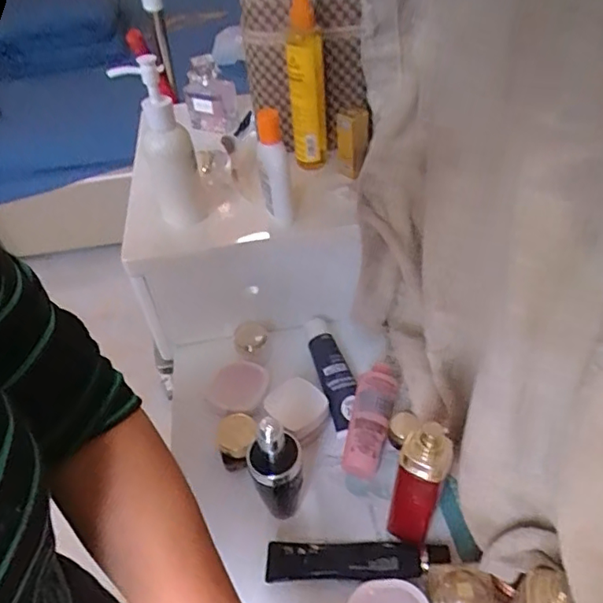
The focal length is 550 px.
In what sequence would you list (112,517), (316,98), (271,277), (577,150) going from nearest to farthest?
(577,150), (112,517), (316,98), (271,277)

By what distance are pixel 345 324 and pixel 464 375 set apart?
21.1 centimetres

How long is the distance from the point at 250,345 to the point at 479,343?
268 millimetres

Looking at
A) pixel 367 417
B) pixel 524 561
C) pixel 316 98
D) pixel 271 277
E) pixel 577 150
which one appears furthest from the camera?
pixel 271 277

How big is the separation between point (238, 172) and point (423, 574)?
500 mm

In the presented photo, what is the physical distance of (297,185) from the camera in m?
0.674

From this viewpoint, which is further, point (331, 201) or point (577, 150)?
point (331, 201)

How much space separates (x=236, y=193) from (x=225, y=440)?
0.309 m

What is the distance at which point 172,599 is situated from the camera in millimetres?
329

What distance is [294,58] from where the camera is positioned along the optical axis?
1.987 ft

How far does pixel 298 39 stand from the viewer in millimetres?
590

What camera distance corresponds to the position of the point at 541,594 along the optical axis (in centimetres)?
35.5

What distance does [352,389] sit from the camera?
23.82 inches

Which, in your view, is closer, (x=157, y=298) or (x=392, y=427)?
(x=392, y=427)

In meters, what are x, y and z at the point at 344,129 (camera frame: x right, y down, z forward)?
(0.049, -0.197, 0.629)

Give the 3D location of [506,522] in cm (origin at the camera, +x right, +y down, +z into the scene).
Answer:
(16.5, 17.8, 44.2)

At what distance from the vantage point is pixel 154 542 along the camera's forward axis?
0.333 metres

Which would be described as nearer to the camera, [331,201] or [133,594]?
[133,594]

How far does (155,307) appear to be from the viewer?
64.9cm

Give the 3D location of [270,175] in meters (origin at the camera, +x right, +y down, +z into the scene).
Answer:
(-0.033, -0.132, 0.576)

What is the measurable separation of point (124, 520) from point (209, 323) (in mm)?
342

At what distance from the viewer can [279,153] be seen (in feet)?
1.826

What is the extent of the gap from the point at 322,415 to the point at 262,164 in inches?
10.69
